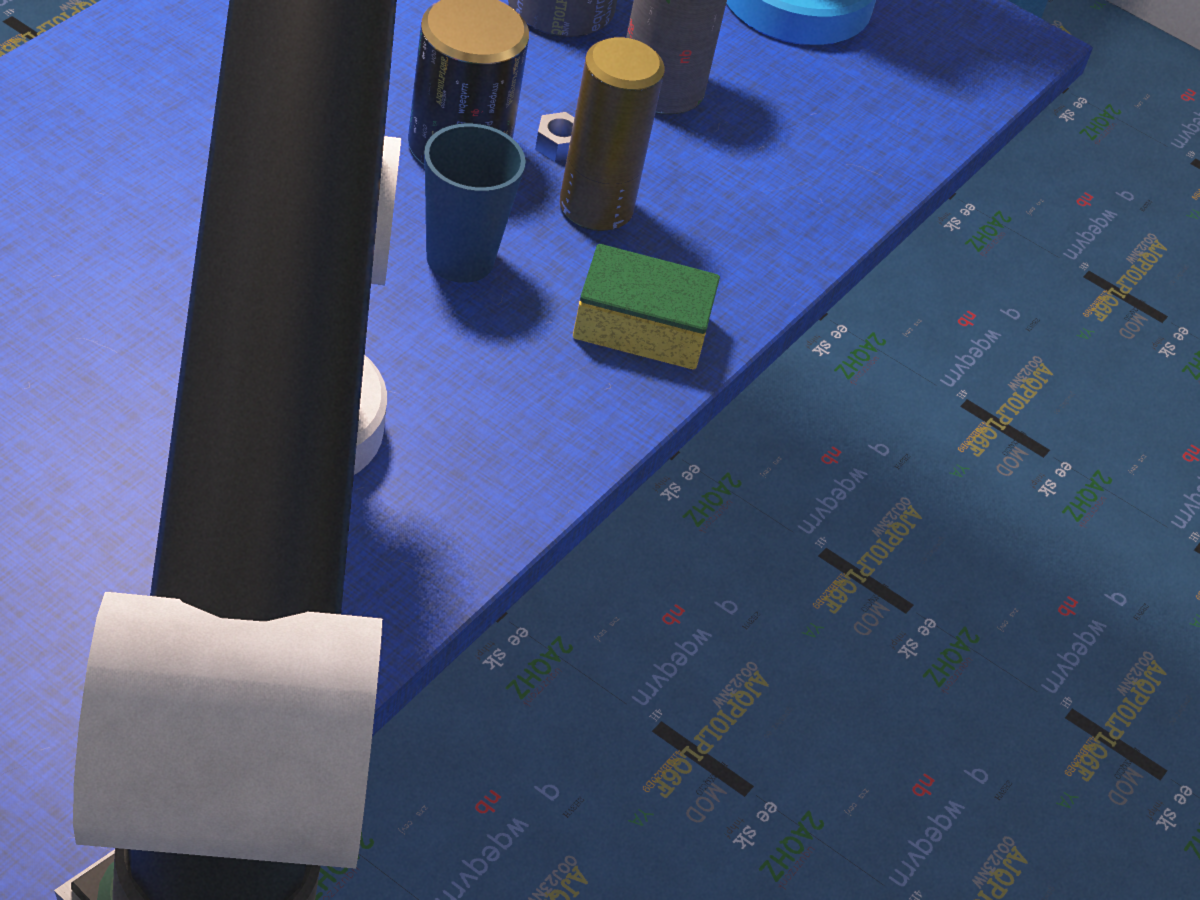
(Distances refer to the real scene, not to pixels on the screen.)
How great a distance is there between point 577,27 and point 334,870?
0.940 metres

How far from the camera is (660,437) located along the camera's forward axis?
4.714ft

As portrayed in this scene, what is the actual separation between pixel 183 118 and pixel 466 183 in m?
0.222

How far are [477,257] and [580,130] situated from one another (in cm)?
11.2

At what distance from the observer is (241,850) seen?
2.347 ft

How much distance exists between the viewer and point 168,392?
55.05 inches

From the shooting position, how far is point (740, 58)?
1.718 m

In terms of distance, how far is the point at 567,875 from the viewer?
225.4cm

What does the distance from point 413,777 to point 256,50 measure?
5.118 ft

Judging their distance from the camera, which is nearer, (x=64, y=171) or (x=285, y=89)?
(x=285, y=89)

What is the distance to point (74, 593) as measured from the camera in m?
1.284

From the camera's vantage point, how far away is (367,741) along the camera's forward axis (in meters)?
0.698

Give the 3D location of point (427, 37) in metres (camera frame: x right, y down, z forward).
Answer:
(-0.116, -0.278, 1.504)

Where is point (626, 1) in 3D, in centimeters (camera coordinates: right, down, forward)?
(2.1, -35.1, 174.5)

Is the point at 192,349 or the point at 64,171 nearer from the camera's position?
the point at 192,349

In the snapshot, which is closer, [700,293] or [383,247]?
[383,247]

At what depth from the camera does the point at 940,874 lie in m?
2.323
